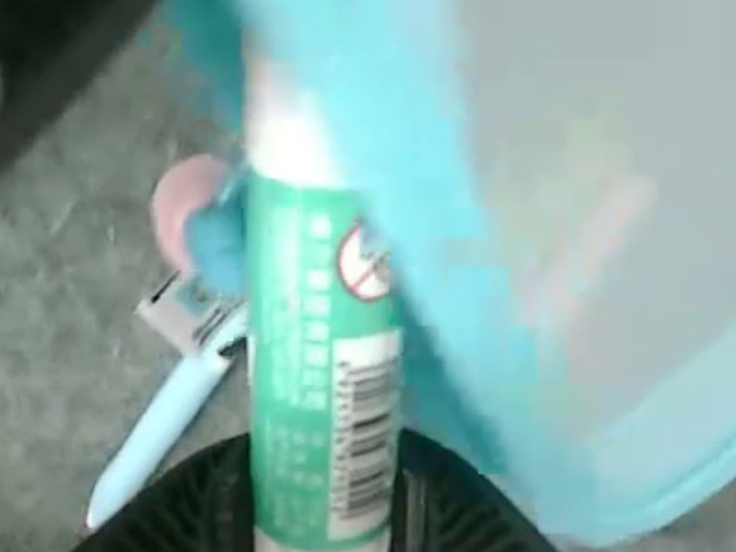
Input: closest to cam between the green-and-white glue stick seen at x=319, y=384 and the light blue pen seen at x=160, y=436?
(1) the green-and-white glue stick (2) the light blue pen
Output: 1
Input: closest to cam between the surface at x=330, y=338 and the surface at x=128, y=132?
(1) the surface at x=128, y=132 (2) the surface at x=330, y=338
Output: 2
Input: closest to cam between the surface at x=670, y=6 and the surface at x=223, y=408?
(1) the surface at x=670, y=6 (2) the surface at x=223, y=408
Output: 1
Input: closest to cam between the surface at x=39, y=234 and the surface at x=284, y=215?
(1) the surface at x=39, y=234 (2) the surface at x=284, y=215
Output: 2
